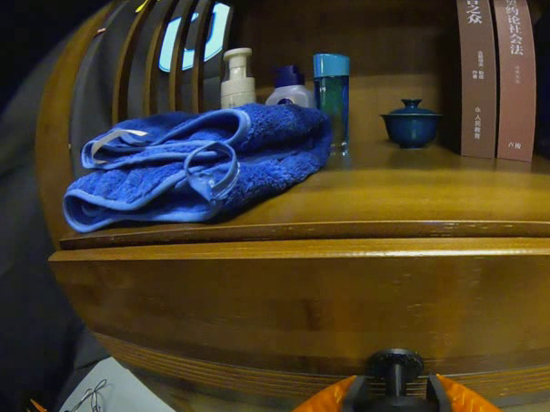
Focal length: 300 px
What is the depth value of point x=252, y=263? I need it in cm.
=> The camera is 11.6 cm from point x=252, y=263.
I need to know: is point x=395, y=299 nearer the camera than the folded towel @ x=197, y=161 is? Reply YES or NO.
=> YES
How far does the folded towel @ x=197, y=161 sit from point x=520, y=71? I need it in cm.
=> Approximately 29.6 cm.
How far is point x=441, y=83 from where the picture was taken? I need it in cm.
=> About 36.3 cm.
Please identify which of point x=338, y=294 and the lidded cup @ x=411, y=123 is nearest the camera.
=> The nearer one is point x=338, y=294.
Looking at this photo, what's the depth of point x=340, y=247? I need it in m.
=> That's 0.106 m.
